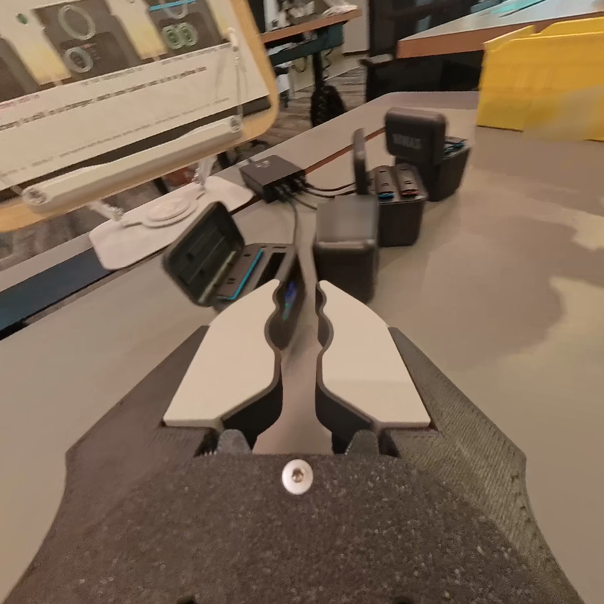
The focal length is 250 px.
### Pick the nearer of point <335, 78> and point <578, 383>.
Point <578, 383>, by the look of it.

### Which is the more distant of point <576, 336> and point <202, 86>?
That would be point <202, 86>.

### Is point <312, 149> farther from the camera than point <409, 510>?
Yes.

### Where along the depth axis is point <123, 435>, counting from the camera?
It's 5.9 cm away.

